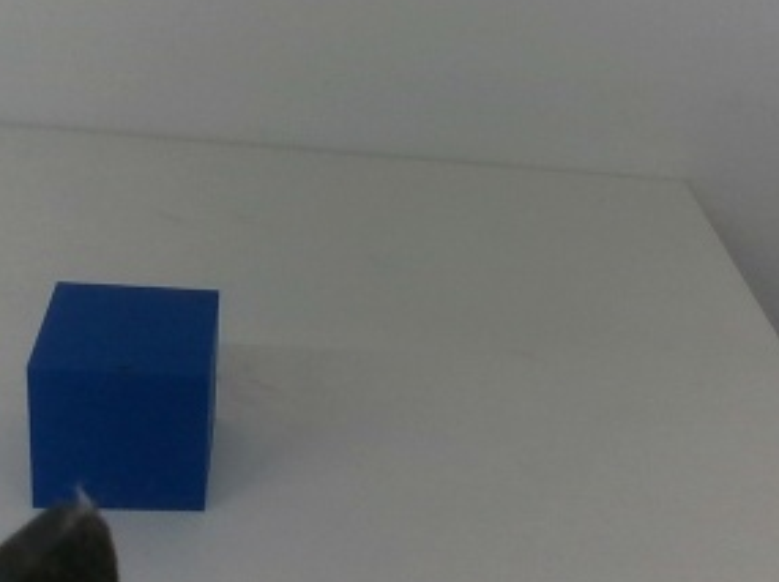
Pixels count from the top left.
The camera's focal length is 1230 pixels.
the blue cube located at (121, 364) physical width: 5.3 centimetres
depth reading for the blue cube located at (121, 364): 36.2 centimetres
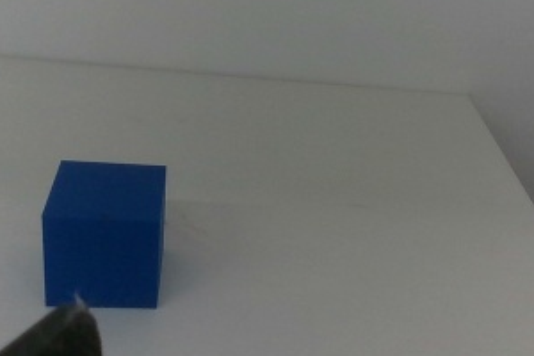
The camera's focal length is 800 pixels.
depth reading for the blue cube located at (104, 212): 36.3 centimetres
